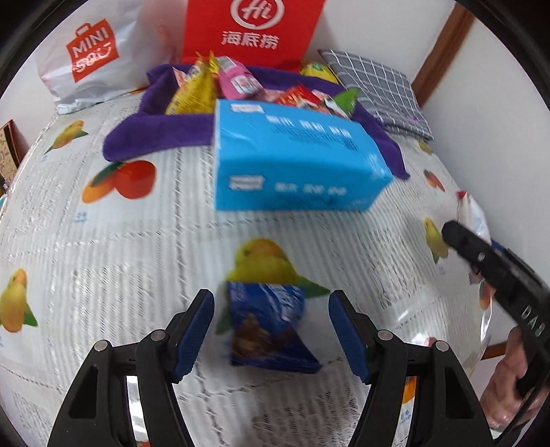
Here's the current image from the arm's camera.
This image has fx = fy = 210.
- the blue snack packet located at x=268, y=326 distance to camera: 4 inches
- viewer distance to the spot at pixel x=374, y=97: 14 inches
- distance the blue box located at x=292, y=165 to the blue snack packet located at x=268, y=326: 4 inches
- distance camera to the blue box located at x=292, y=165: 5 inches
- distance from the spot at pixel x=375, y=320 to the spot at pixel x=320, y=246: 3 inches
